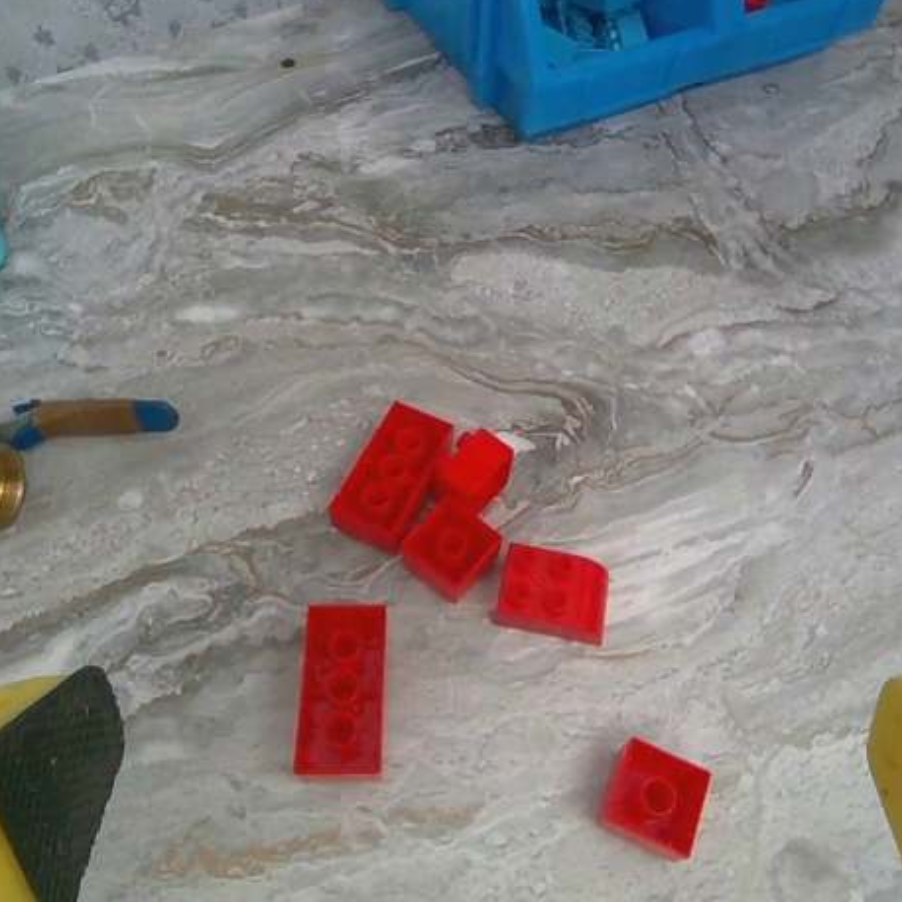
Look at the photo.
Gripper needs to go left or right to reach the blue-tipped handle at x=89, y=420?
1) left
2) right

1

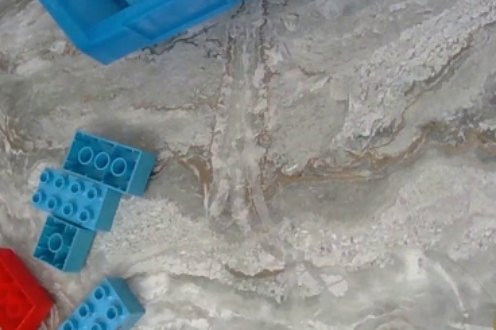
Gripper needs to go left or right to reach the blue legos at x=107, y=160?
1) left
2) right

1

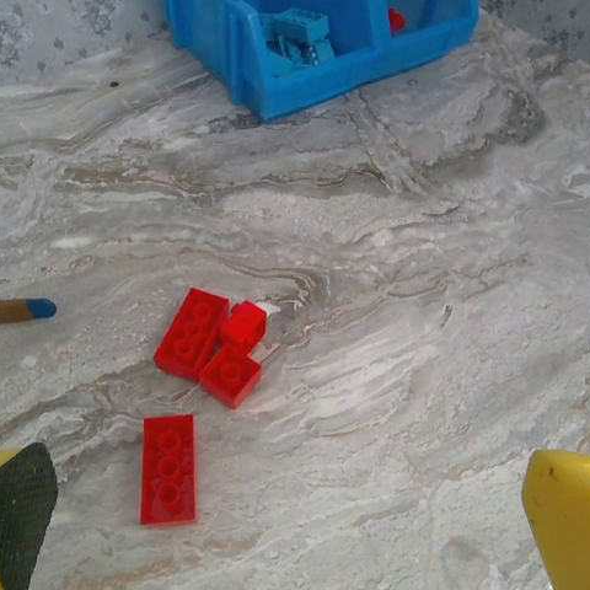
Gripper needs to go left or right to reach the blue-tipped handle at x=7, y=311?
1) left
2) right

1

